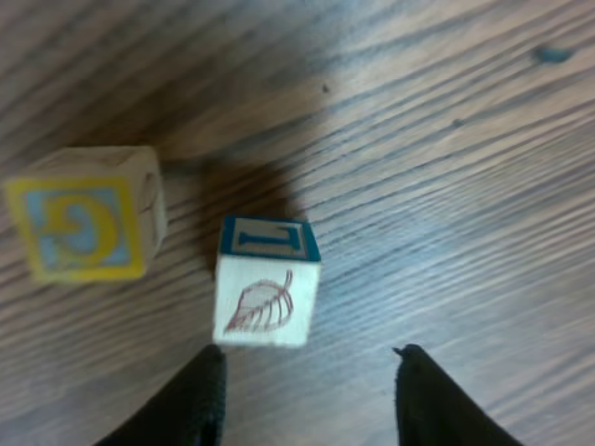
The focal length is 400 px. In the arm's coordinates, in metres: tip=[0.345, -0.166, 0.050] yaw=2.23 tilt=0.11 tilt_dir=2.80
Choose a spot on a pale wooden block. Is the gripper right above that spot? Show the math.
Pale wooden block: pixel (270, 259)
Where the gripper would land: (296, 314)
Offset right in the picture ≈ -0.007 m
Offset up in the picture ≈ 0.017 m
Picture right, in the arm's axes = (cos(yaw), sin(yaw)) = (cos(2.23), sin(2.23)) = (-0.612, 0.790)
Picture up, in the arm's axes = (-sin(yaw), cos(yaw)) = (-0.790, -0.612)
Move = offset right × picture right + offset up × picture up = -0.007 × (-0.612, 0.790) + 0.017 × (-0.790, -0.612) = (-0.009, -0.016) m
New position = tip + move = (0.345, -0.166) + (-0.009, -0.016) = (0.336, -0.182) m
Distance to move = √((-0.009)² + (-0.016)²) = 0.018 m
Lined up (within 0.02 m)? 0.018 < 0.02, so yes
